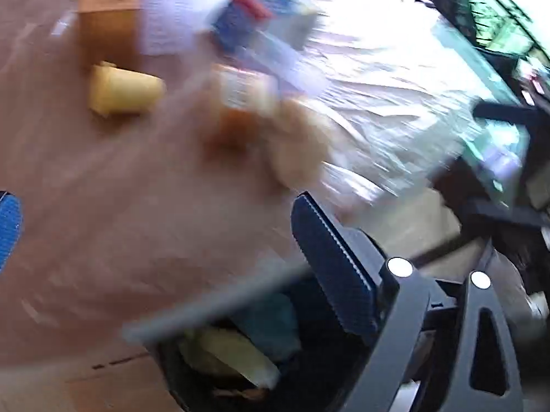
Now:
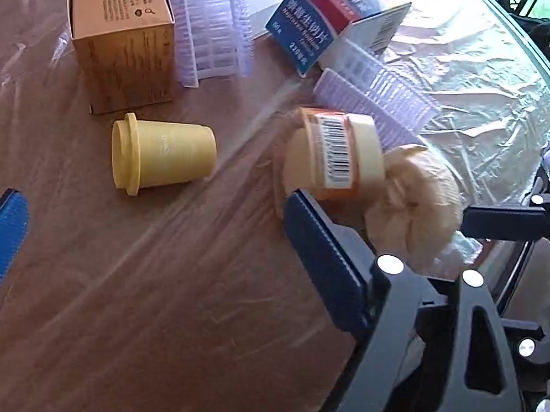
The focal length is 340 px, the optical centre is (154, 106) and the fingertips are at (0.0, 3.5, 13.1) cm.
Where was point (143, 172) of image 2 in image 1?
[113, 98]
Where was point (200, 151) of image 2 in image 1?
[152, 90]
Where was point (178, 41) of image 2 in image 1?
[146, 25]
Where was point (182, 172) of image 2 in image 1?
[139, 102]
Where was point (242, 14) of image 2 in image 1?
[193, 13]
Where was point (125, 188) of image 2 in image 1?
[100, 111]
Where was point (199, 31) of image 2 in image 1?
[160, 20]
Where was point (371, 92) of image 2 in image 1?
[278, 67]
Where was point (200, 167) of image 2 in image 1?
[152, 100]
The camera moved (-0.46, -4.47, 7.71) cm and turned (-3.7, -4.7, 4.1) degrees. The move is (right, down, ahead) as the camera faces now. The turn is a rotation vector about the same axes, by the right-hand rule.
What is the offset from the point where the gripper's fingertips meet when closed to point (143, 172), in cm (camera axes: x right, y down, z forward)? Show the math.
In image 1: (113, 98)
Lens distortion: small
Corrected for the turn = (113, 98) rotated by (3.7, 4.7, -4.1) degrees = (140, 78)
Parallax in y = 78 - 172 = -94 px
Pixels from centre = 78 - 106 = -28 px
Depth = (focal length * move down - pixels from centre * move ahead) / parallax = (340 * (-4.47) - (-28) * 7.71) / (-94) = (-1519.8 - (-215.88)) / (-94) = -1303.92 / (-94) = 13.9 cm
Right of the camera = (x - centre x) * depth / focal length = (143 - 154) * 13.9 / 340 = -0.4 cm
Down from the camera = (y - centre y) * depth / focal length = (172 - 106) * 13.9 / 340 = 2.7 cm
Offset = (right, down, depth) - fingertips = (-0.4, 2.7, 13.9) - (0.0, 3.5, 13.1) = (-0.4, -0.8, 0.8) cm
Would the fingertips close on that exact spot? maybe
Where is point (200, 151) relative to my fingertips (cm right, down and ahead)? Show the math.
In image 1: (152, 90)
Lens distortion: small
Corrected for the turn = (152, 90) rotated by (3.7, 4.7, -4.1) degrees = (178, 67)
Parallax in y = 67 - 151 = -84 px
Pixels from centre = 67 - 106 = -39 px
Depth = (focal length * move down - pixels from centre * move ahead) / parallax = (340 * (-4.47) - (-39) * 7.71) / (-84) = (-1519.8 - (-300.69)) / (-84) = -1219.11 / (-84) = 14.5 cm
Right of the camera = (x - centre x) * depth / focal length = (200 - 154) * 14.5 / 340 = 2.0 cm
Down from the camera = (y - centre y) * depth / focal length = (151 - 106) * 14.5 / 340 = 1.9 cm
Offset = (right, down, depth) - fingertips = (2.0, 1.9, 14.5) - (0.0, 3.5, 13.1) = (2.0, -1.6, 1.4) cm
Would the fingertips close on that exact spot? no
